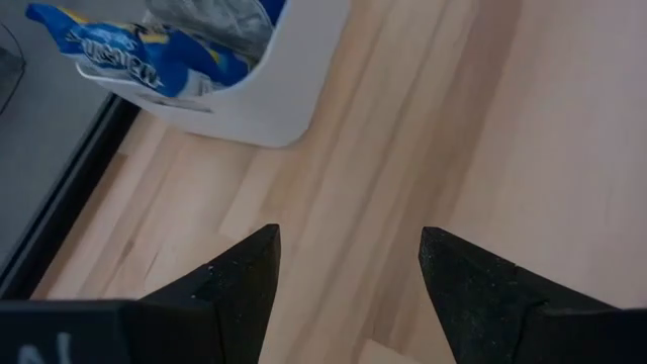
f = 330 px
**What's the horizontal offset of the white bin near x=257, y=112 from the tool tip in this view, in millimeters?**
left by 50

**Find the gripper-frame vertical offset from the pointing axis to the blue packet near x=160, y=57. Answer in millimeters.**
up by 60

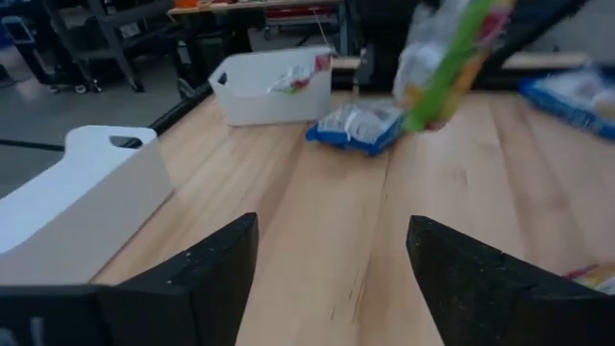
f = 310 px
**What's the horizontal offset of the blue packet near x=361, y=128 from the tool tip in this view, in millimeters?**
right by 56

